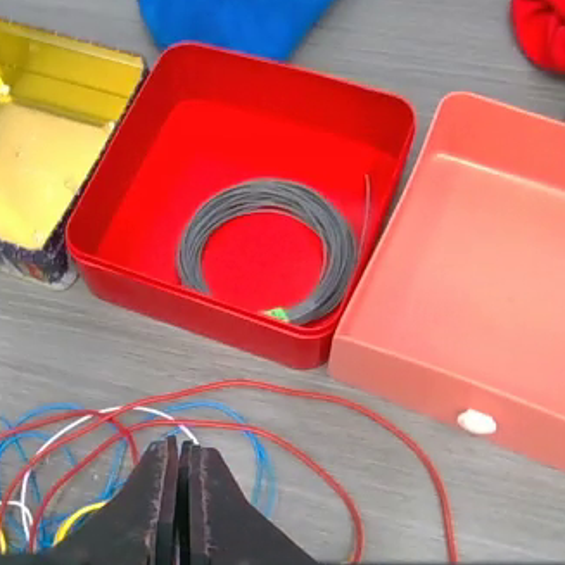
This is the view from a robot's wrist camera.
Query: gripper pushed 0.4 m where it points... still short of the red square plastic bin @ (x=531, y=303)? Yes or no?
Result: No
Query: How far is the grey coil @ (x=289, y=199) in front of your fingers, counting only the gripper's forward direction in m? No need to be exact. Just the number.
Result: 0.32
Query: For the red square plastic bin @ (x=531, y=303), what's the left/right correction for the gripper in m? No need to be exact. Just the number. Positive means right.
Result: +0.22
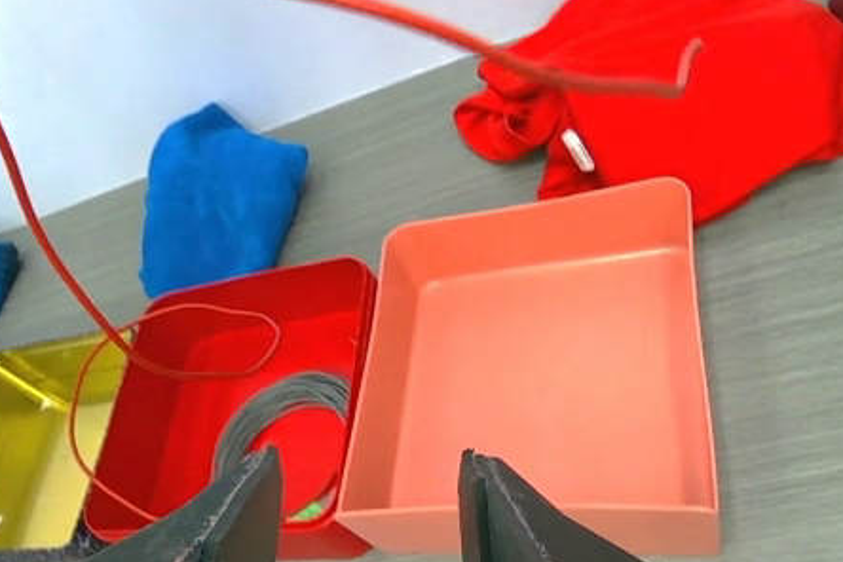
Query: gripper pushed 0.1 m where it points... still short of the grey coil @ (x=308, y=388)? Yes or no?
Result: Yes
Query: How far is the red square plastic bin @ (x=164, y=430) in front of your fingers, counting only the gripper's forward direction in m? No need to be exact. Just the number.
Result: 0.24
Query: For the grey coil @ (x=308, y=388), what's the left/right correction for the gripper in m? No need to be exact. Just the number. Count right as positive.
Result: -0.05
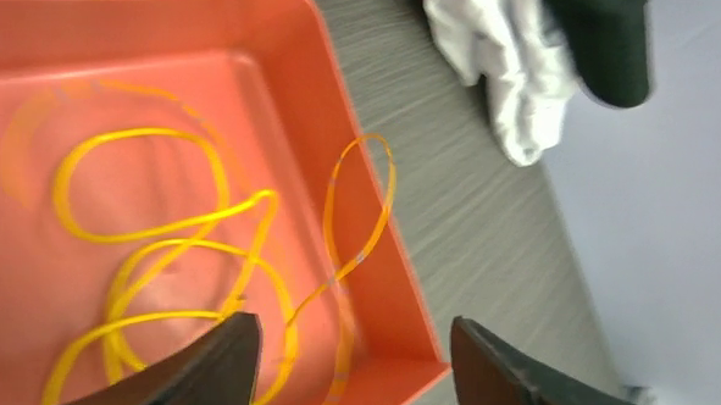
Query: gripper pushed 0.4 m where it points... still short of the red square plastic bin @ (x=245, y=56)? Yes or no?
Result: No
Query: For the red square plastic bin @ (x=245, y=56), what's the left/right correction for the gripper in m? No need to be exact. Just the number. Use signs: + is right.
Result: -0.06
